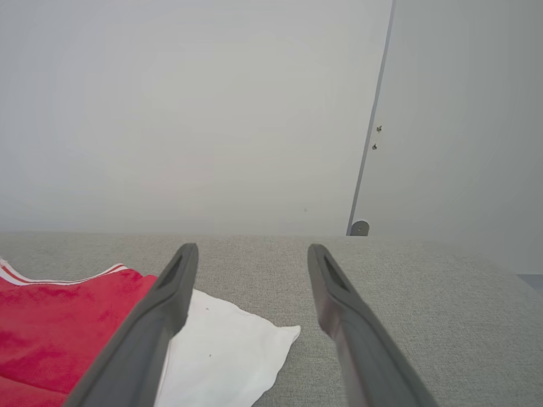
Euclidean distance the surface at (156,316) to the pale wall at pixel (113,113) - 52 cm.
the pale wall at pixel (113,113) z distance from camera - 48 cm.
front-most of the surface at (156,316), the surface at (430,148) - The surface at (156,316).
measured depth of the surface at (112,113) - 48 cm.
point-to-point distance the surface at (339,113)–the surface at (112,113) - 41 cm.
